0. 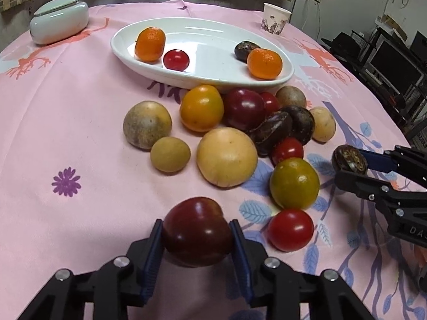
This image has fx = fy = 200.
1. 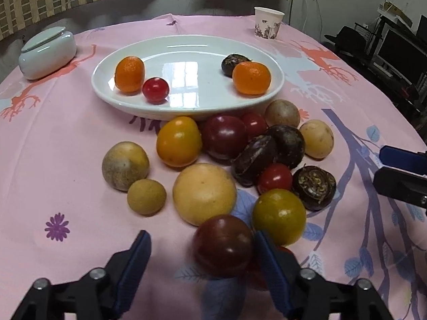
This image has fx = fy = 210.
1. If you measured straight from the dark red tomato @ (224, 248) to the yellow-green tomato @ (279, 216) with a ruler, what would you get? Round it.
4 cm
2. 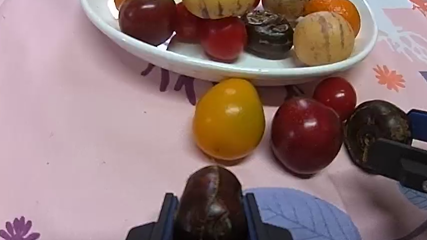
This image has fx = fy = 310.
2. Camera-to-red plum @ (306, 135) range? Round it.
15 cm
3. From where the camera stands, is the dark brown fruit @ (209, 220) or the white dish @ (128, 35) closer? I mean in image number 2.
the dark brown fruit
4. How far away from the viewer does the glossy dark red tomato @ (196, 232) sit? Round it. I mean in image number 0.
10 cm
